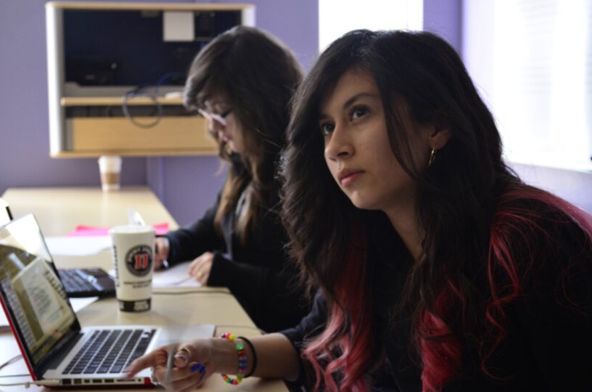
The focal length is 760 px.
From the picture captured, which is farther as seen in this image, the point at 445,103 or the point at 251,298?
the point at 251,298

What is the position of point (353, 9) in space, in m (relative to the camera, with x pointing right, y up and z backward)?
(0.25, 0.82, -3.34)

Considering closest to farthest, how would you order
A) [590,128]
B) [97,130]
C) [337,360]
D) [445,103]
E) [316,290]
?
[445,103] < [337,360] < [316,290] < [590,128] < [97,130]

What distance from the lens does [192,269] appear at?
1.76 metres

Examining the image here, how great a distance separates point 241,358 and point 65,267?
2.84 ft

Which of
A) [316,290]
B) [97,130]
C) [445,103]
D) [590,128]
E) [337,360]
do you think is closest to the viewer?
[445,103]

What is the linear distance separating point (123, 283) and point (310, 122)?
1.76 ft

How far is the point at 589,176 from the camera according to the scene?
200 cm

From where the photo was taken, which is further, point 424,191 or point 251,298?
point 251,298

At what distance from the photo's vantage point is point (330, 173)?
1.26 metres

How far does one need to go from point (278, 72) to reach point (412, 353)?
0.94m

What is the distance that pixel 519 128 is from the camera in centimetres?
232

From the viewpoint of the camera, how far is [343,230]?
49.1 inches

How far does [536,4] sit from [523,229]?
4.69 ft

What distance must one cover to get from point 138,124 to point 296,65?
1.62 meters

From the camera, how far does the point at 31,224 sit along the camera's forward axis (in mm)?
1307

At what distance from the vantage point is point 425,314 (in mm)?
1046

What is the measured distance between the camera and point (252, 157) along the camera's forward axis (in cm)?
185

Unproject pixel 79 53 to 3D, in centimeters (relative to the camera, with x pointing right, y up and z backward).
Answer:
(-95, 62, -334)

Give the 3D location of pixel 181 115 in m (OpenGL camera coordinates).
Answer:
(-0.51, 0.36, -3.42)

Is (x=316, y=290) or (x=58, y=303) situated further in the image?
(x=316, y=290)

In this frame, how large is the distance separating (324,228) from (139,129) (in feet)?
7.43

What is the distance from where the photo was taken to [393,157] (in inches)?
41.8
